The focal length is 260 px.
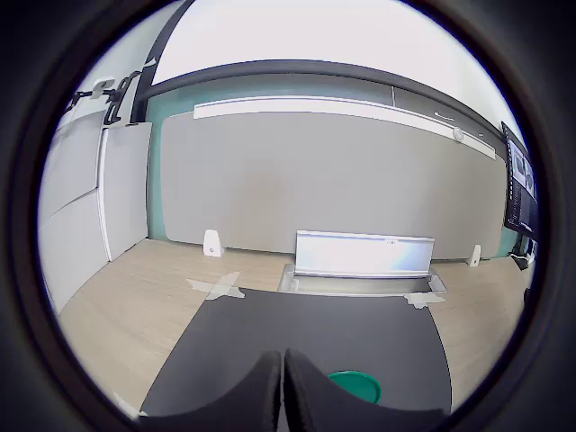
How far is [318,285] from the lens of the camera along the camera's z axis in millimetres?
475

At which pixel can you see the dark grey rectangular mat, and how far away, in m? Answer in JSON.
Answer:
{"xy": [315, 334], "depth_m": 0.327}

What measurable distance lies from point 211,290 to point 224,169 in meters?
0.242

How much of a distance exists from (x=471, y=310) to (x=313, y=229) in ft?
1.324

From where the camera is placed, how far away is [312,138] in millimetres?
460

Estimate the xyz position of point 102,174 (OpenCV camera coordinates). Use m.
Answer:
(-0.425, -0.111, 0.377)

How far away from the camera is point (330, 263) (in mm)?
518

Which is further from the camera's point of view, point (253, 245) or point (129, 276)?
point (253, 245)

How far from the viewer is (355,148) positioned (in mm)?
455

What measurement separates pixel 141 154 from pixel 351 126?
0.516 metres

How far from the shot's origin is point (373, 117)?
428 millimetres

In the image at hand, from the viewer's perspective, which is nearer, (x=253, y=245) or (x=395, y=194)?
(x=395, y=194)

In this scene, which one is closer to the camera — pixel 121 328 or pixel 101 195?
pixel 121 328

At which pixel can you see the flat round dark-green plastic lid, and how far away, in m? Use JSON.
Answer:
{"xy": [355, 386], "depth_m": 0.220}

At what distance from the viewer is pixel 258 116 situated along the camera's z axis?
1.498 feet

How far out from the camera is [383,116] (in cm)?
42.2

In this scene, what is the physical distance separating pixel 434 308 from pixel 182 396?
16.82 inches

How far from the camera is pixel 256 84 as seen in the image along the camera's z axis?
468 millimetres

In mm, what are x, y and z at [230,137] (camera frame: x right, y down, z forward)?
(-120, -173, 477)
